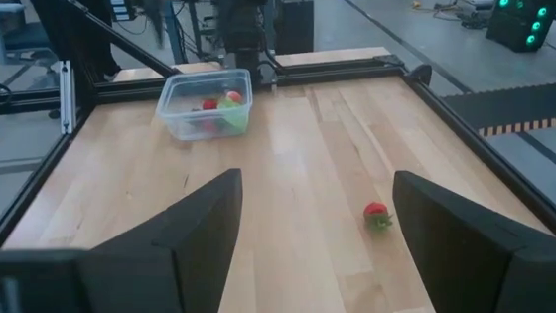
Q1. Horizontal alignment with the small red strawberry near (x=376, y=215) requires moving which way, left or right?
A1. Right, judging by the image.

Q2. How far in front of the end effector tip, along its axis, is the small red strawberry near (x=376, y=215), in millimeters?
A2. Looks like 262mm.

